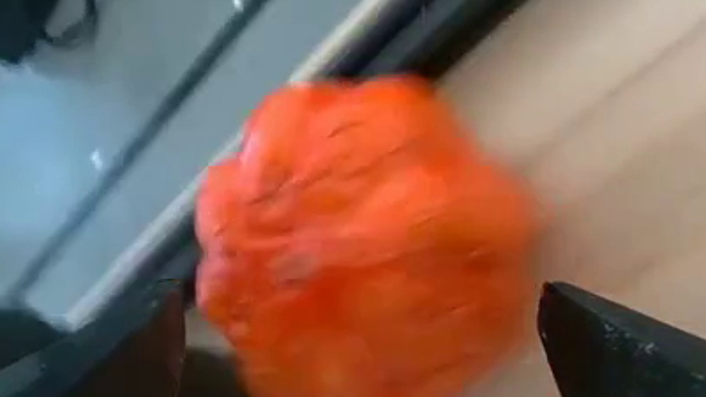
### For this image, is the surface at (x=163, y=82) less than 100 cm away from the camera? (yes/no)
No.

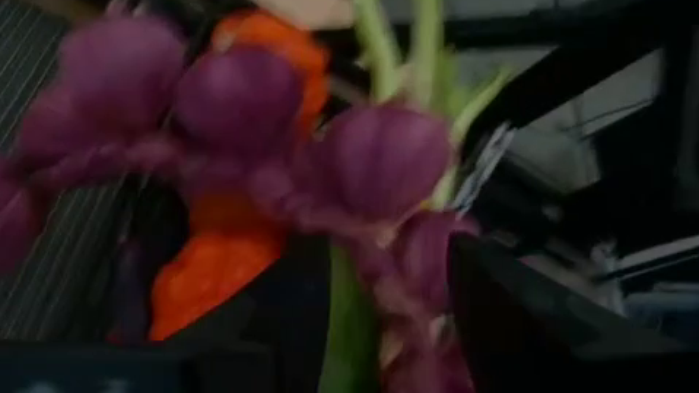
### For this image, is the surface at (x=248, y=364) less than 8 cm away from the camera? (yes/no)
Yes.

